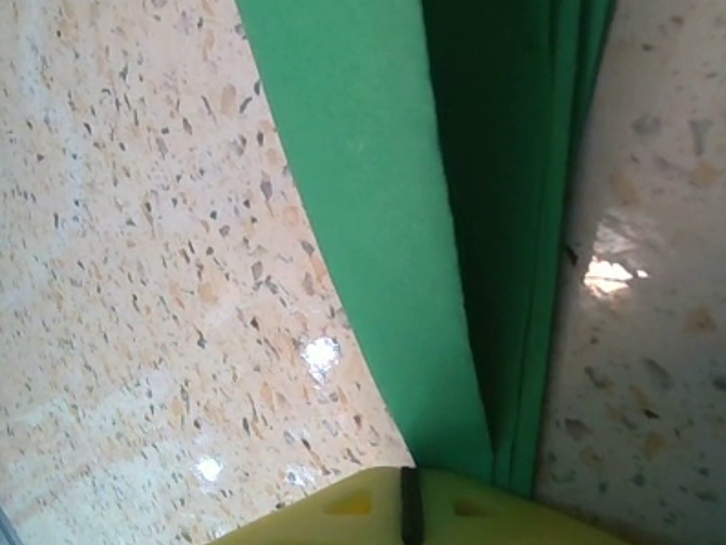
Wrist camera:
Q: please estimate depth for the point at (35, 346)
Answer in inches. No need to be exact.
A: 8
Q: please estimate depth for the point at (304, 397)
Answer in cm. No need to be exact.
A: 11
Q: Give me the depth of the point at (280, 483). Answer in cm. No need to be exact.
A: 12
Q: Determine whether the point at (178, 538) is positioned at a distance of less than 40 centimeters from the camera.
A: Yep.
